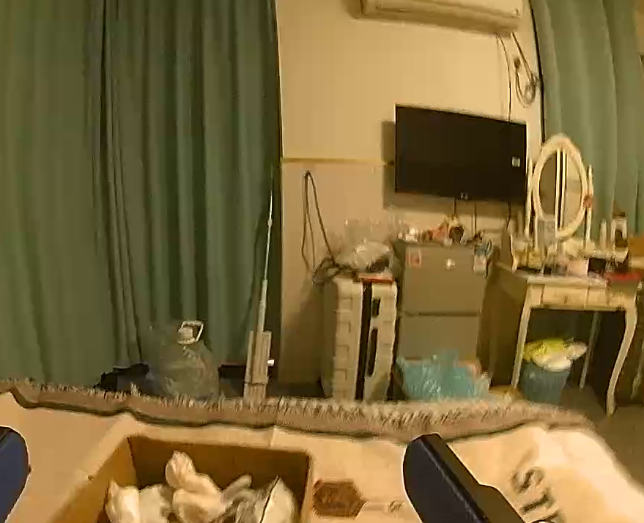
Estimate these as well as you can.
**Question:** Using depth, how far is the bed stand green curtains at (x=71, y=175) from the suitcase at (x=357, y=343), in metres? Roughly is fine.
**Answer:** 1.5 m

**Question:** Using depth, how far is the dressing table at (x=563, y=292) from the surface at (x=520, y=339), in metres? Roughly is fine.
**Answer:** 0.3 m

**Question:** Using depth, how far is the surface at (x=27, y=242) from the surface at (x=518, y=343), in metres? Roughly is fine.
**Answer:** 2.1 m

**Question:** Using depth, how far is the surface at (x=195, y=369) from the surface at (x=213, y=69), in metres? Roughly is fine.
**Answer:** 1.5 m

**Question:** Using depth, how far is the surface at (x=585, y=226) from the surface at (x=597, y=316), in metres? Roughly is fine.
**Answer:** 0.5 m

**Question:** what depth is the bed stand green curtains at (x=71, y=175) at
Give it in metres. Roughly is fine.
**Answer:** 1.8 m

